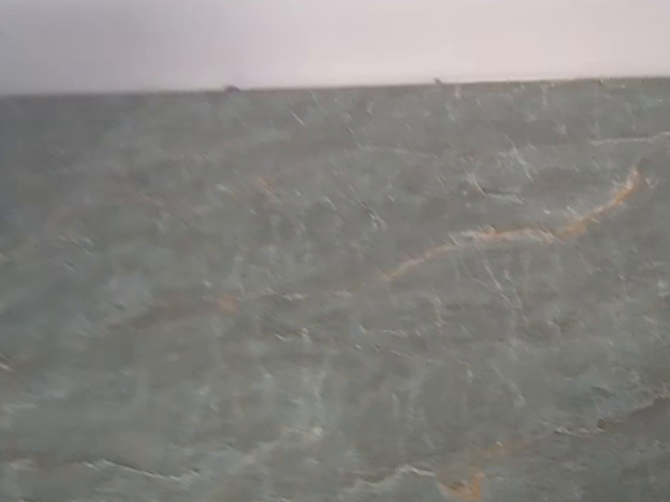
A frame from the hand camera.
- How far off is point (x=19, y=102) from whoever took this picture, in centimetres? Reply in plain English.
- The estimated depth of point (x=19, y=102) from the camera is 60.4 centimetres.
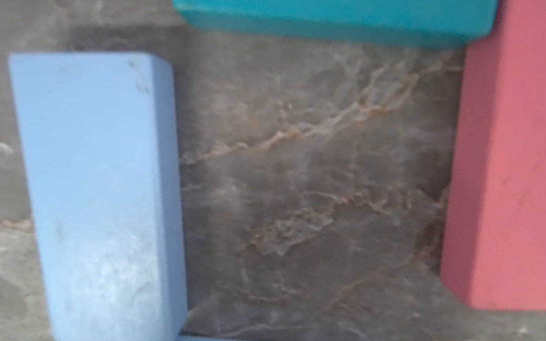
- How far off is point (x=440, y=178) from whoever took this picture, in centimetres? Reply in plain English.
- The estimated depth of point (x=440, y=178) from the camera is 8.5 centimetres.
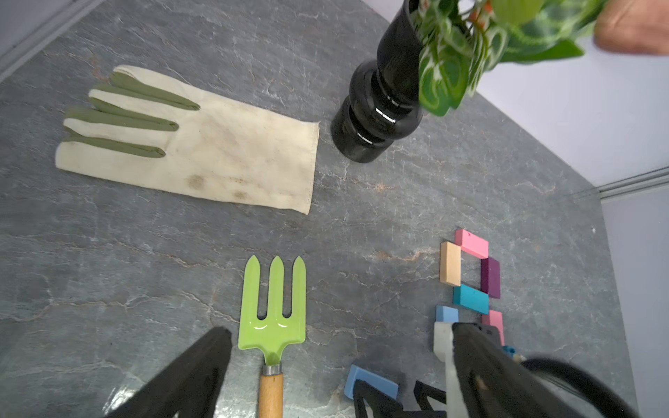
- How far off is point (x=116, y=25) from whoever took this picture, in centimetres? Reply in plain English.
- The estimated depth of point (x=116, y=25) from the camera is 28.1 centimetres.
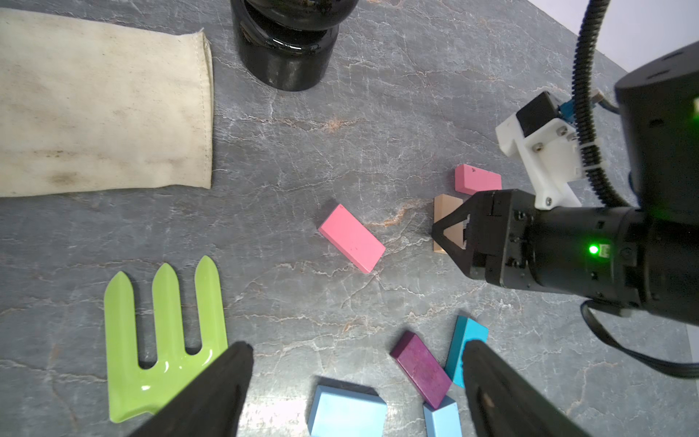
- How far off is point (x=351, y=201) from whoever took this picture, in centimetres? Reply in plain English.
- The estimated depth of point (x=351, y=201) from the camera is 24.6 centimetres.
